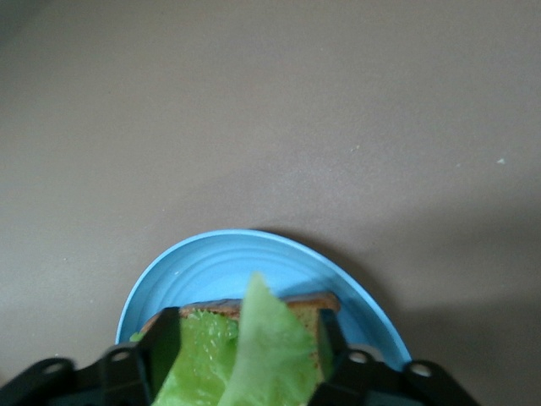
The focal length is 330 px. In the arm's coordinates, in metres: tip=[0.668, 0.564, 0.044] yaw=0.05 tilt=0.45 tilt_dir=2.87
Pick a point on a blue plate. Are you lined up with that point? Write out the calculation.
Blue plate: pixel (211, 266)
Going straight down, the gripper lands at: (251, 323)
Offset right in the image ≈ -0.044 m
Offset up in the image ≈ 0.021 m
Image right, in the arm's axes = (cos(yaw), sin(yaw)) = (cos(0.05), sin(0.05)) = (0.999, 0.050)
Image up, in the arm's axes = (-sin(yaw), cos(yaw)) = (-0.050, 0.999)
Move = offset right · image right + offset up · image up = -0.044 · (0.999, 0.050) + 0.021 · (-0.050, 0.999) = (-0.045, 0.019) m
Target = tip + move = (0.668, 0.564) + (-0.045, 0.019) = (0.623, 0.583) m
Length of the move = √((-0.045)² + 0.019²) = 0.049 m
Lined up (within 0.02 m)? 0.049 ≥ 0.02, so no
